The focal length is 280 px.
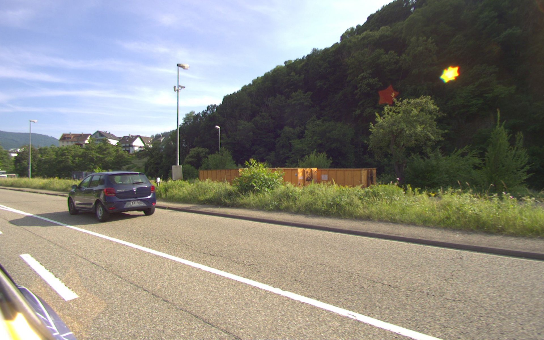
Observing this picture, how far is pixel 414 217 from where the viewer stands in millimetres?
6924

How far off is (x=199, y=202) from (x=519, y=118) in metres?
83.7

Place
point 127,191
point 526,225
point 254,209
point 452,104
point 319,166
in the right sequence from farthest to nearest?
point 452,104 → point 319,166 → point 254,209 → point 127,191 → point 526,225

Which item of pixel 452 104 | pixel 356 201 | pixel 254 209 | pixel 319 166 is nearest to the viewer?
pixel 356 201

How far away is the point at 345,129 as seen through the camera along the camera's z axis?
7730 centimetres

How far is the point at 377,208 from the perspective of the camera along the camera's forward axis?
771cm

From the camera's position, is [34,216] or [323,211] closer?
[323,211]

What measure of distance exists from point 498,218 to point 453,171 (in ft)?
61.5

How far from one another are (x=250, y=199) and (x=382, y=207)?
4.68m

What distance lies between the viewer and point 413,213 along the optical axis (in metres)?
7.22

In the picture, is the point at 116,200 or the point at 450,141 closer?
the point at 116,200

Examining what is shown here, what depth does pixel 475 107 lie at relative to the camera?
70.0 meters

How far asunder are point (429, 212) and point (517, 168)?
1791 centimetres

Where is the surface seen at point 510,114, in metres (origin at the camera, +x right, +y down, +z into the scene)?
(58.86, -12.93, 68.54)

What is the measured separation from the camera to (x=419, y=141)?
80.9 ft

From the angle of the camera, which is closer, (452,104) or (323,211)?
(323,211)

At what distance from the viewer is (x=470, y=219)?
6.25m

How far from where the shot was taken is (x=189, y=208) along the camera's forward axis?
34.3 feet

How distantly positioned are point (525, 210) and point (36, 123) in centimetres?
4731

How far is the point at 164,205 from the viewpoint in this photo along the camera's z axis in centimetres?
835

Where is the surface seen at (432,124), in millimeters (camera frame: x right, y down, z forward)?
(13891, -3679, 23811)

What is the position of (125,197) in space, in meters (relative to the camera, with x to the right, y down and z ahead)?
(-3.85, 0.76, 7.68)

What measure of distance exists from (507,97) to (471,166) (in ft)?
228
